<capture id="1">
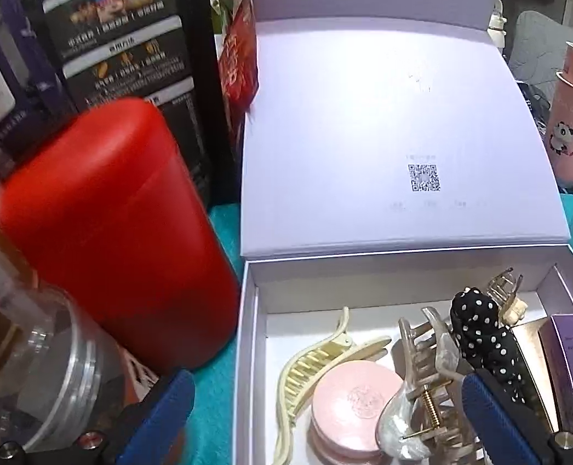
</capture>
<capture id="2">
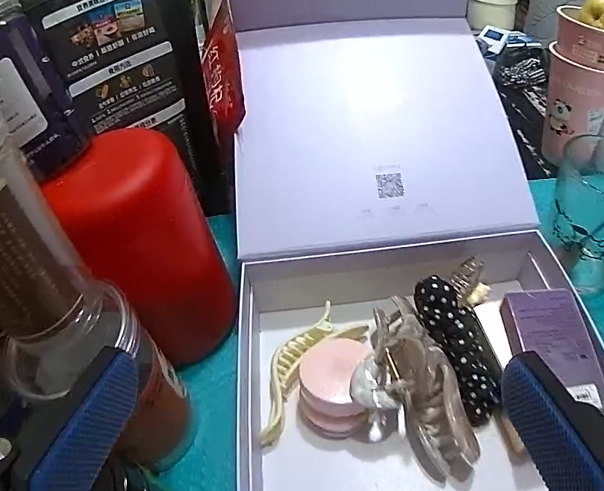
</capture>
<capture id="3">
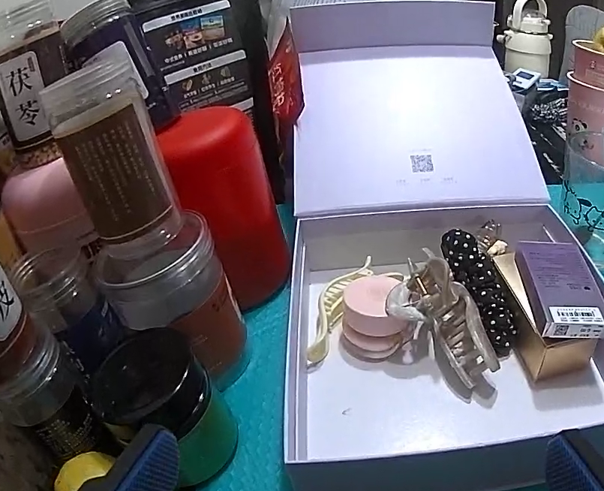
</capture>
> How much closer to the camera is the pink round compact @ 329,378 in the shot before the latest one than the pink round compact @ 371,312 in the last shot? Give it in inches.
1.6
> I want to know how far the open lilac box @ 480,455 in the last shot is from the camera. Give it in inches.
7.7
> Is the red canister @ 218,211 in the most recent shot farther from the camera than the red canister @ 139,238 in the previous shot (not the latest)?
Yes
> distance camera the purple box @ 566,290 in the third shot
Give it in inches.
10.6
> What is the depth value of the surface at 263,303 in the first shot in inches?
8.2
